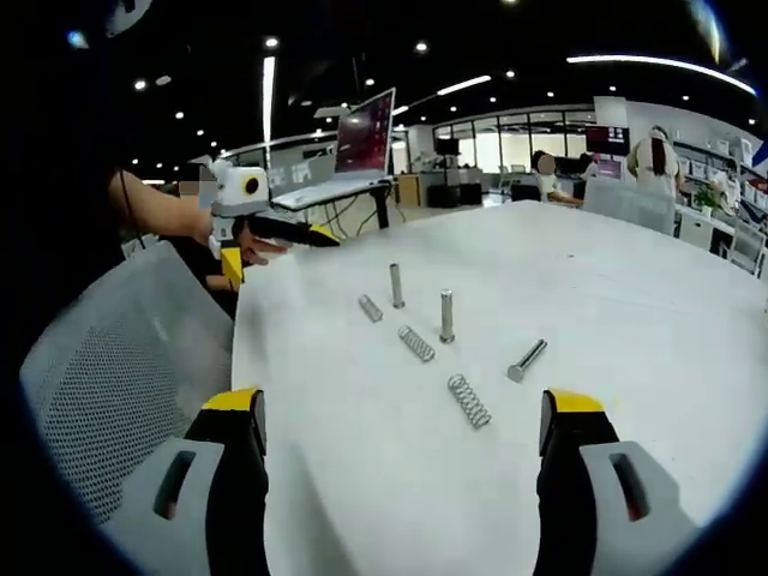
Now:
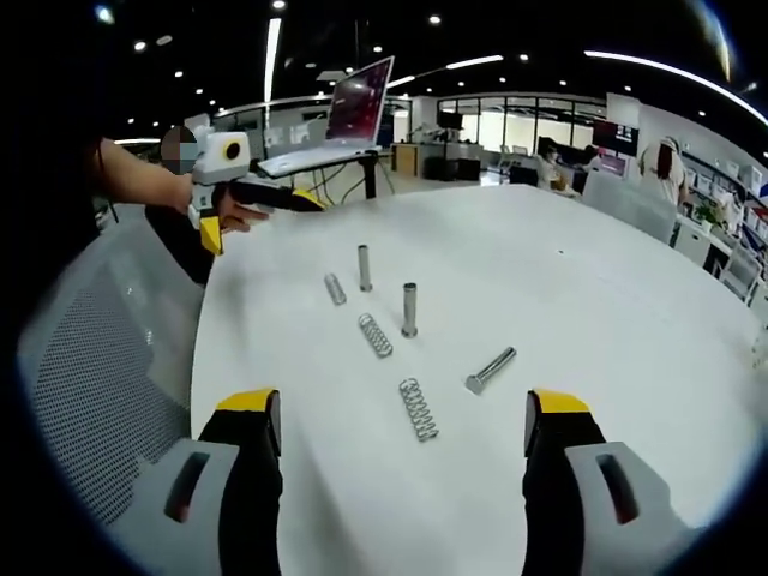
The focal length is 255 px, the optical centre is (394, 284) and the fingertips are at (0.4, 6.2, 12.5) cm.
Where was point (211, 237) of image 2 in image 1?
[233, 266]
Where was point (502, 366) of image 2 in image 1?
[537, 355]
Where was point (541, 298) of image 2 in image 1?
[560, 297]
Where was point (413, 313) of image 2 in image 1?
[450, 321]
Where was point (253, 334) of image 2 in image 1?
[291, 354]
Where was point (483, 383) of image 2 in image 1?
[523, 371]
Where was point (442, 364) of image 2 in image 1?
[482, 361]
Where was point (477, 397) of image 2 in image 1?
[517, 385]
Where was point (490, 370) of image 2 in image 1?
[527, 359]
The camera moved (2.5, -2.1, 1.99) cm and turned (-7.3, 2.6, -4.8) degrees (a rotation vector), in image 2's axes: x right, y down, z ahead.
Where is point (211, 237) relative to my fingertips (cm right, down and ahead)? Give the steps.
Same point in image 1: (233, 266)
Lens distortion: too large to triangulate
Depth by eye ≈ 20.0 cm
Right of the camera ≈ -18.0 cm
Down from the camera ≈ -4.7 cm
Offset = (right, down, depth) - fingertips = (-18.0, -4.7, 20.0) - (0.4, 6.2, 12.5) = (-18.4, -10.9, 7.5) cm
Would the fingertips close on that exact spot? no
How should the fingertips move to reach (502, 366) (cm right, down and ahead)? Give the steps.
Same point in image 1: (537, 355)
Lens distortion: too large to triangulate
Depth by eye ≈ 20.3 cm
Right of the camera ≈ 9.6 cm
Down from the camera ≈ 7.2 cm
Offset = (right, down, depth) - fingertips = (9.6, 7.2, 20.3) - (0.4, 6.2, 12.5) = (9.2, 1.0, 7.8) cm
Would the fingertips close on that exact spot? no
